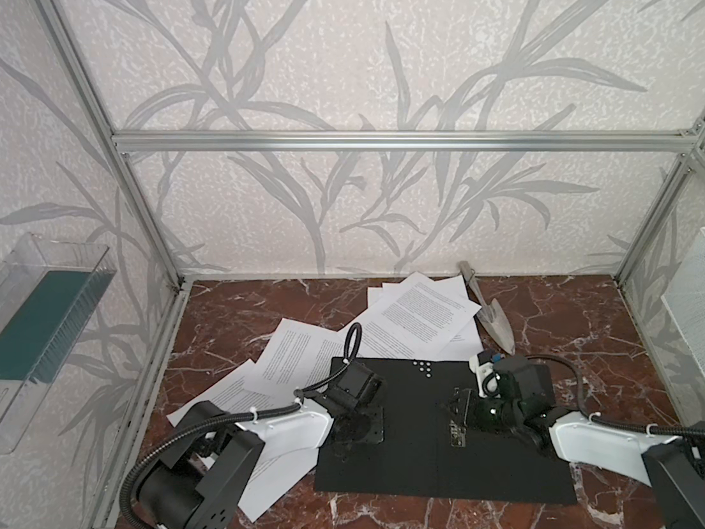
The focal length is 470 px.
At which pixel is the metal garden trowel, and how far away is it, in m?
(490, 312), 1.161 m
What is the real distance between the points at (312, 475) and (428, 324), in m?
0.448
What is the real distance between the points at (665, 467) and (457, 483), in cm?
47.1
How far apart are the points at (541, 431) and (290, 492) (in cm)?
47.8
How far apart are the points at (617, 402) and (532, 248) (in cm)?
43.7
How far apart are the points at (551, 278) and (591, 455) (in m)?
0.709
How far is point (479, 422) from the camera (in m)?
0.830
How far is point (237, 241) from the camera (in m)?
1.191
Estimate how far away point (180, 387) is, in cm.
103.1
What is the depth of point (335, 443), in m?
0.713
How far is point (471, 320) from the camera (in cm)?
113.7
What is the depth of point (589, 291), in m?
1.216
